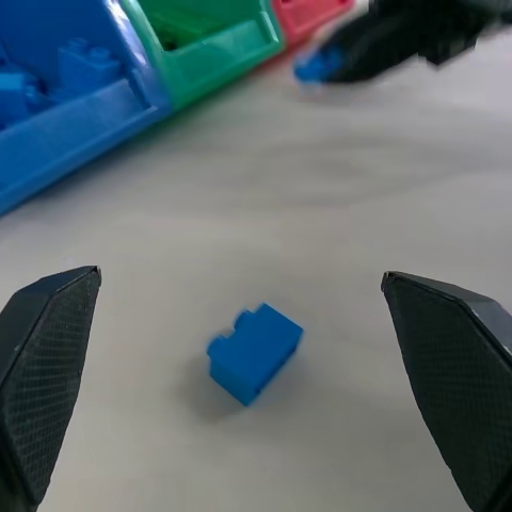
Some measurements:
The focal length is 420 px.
How much is the width of the blue block near (248, 357)? 20 millimetres.
How long is the blue block near (248, 357) in actual size? 34 millimetres.
